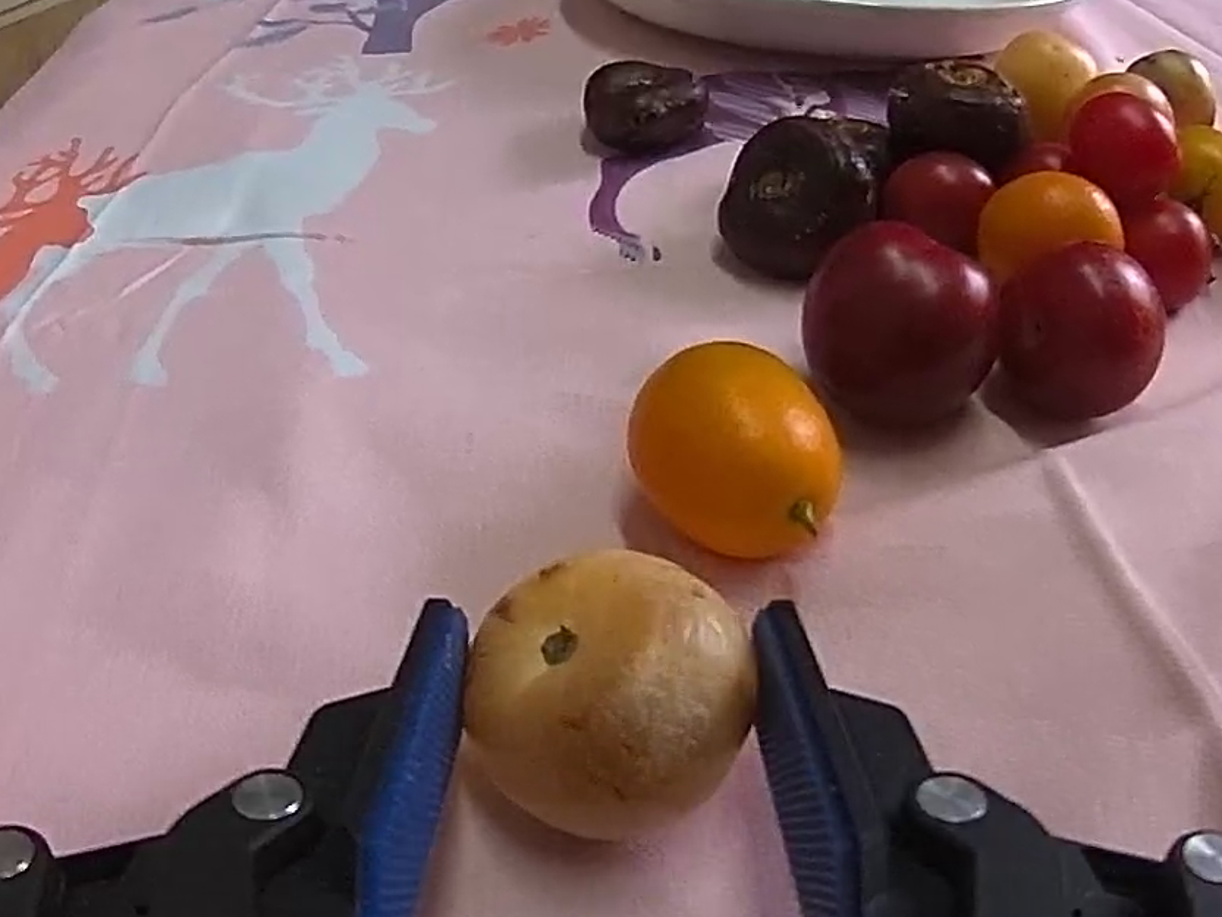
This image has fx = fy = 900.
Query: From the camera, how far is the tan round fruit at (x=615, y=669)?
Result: 107 millimetres
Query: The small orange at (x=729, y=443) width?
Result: 38 millimetres
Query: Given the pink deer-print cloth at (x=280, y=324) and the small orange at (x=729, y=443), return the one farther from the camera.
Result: The pink deer-print cloth
